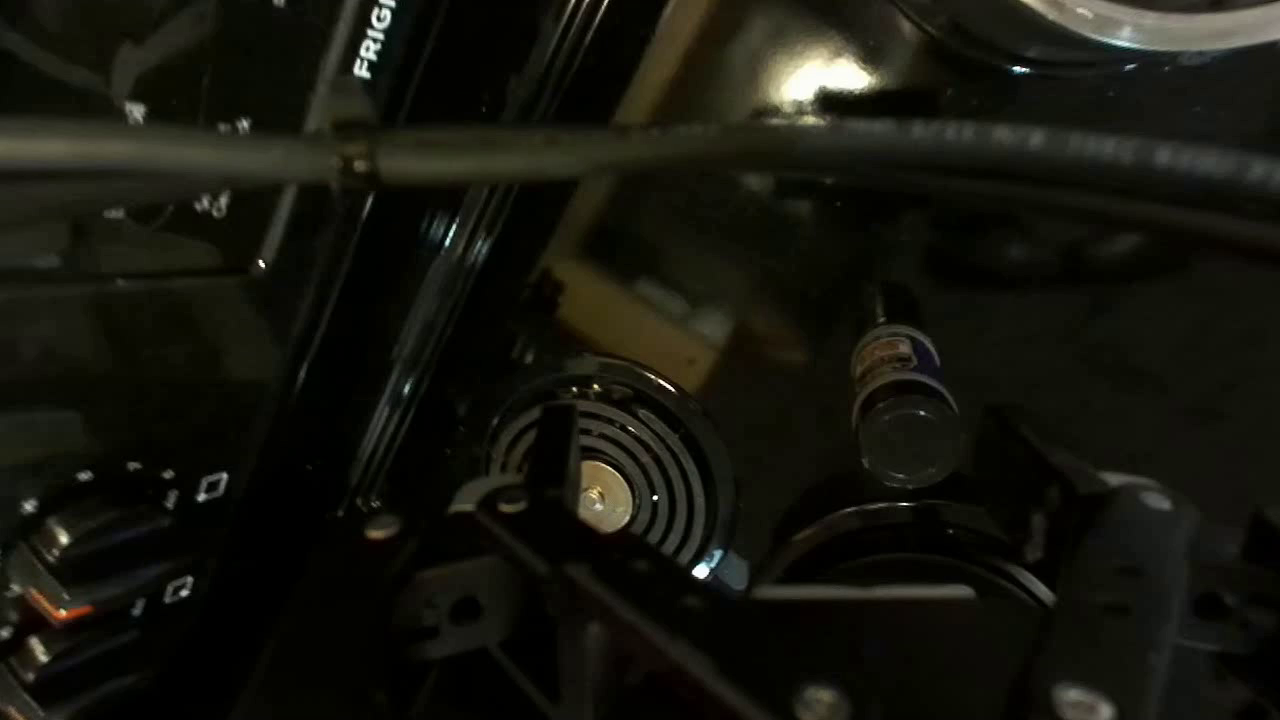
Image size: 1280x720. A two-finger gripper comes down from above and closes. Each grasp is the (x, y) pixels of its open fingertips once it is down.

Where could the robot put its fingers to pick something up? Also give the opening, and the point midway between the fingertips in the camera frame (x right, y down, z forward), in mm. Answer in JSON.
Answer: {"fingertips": [[834, 424], [980, 403]], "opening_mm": 64, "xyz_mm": [121, 24, 340]}

